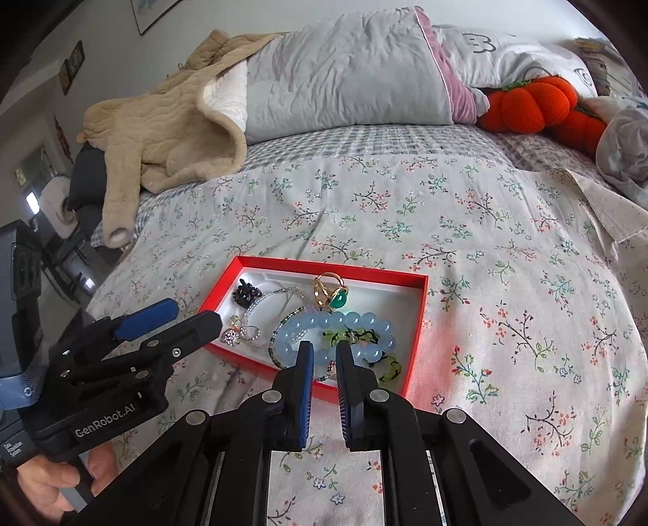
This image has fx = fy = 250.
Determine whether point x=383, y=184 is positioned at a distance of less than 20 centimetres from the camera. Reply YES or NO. NO
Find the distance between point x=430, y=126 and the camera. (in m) 0.501 metres
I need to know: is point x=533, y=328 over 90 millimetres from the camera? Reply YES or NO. YES
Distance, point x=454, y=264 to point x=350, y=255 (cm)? 11.2 centimetres
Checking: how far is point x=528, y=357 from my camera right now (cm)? 14.9 centimetres
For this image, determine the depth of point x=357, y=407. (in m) 0.072 metres
